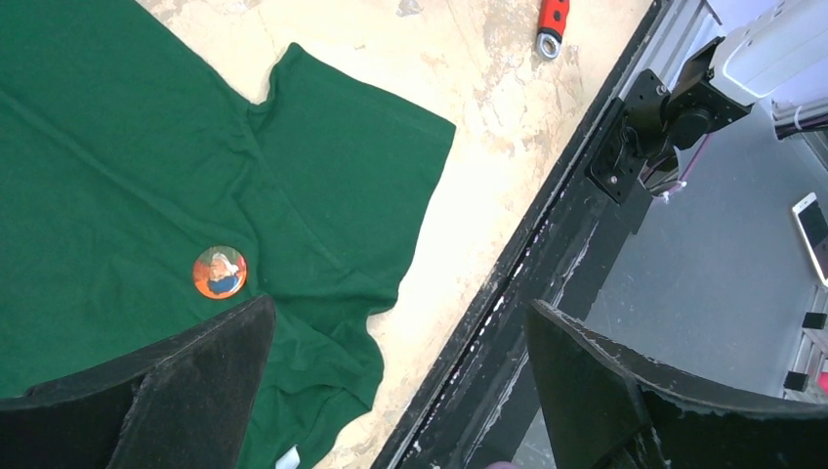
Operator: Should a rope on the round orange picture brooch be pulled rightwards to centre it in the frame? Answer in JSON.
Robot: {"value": "yes"}
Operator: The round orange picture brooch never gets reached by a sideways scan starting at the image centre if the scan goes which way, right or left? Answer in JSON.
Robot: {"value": "right"}
